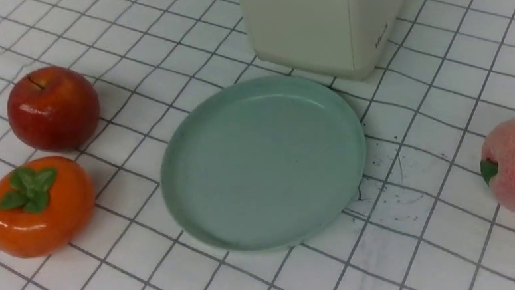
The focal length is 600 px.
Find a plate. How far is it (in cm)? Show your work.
Location: (262, 165)
Edges: (161, 183), (366, 144)
Apparent size = √((366 - 161)² + (183 - 144)²) = 209 px
Actual size ≈ 18.8 cm
Distance = focal length × actual size / apparent size = 600 × 18.8 / 209 = 54.0 cm
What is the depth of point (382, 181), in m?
0.54
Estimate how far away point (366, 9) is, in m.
0.54
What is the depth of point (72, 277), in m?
0.51
